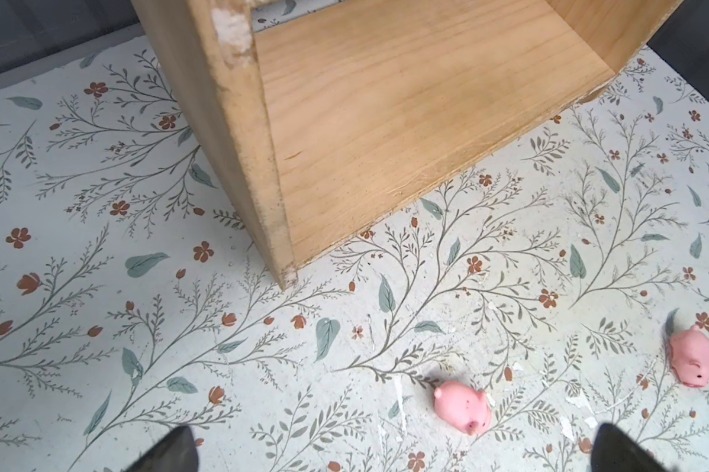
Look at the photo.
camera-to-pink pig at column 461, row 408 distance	30.4 cm
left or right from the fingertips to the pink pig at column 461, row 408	right
